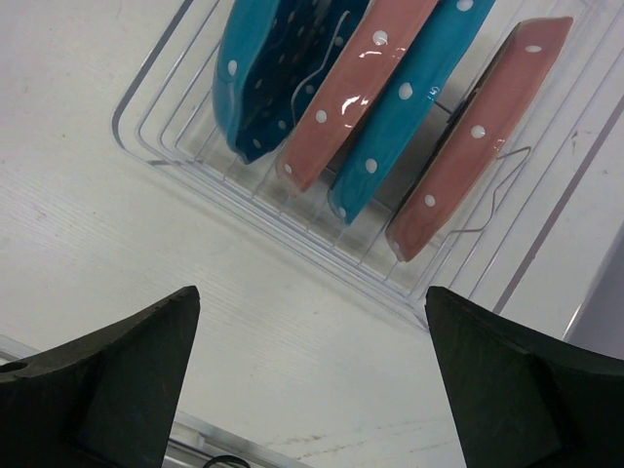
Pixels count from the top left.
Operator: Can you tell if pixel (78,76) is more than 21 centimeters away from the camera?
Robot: yes
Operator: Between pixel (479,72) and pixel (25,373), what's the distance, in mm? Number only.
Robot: 432
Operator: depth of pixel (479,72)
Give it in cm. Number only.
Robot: 39
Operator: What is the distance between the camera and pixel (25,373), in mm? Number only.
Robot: 70
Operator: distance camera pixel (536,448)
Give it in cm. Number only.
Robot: 8
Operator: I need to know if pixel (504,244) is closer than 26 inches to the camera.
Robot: yes
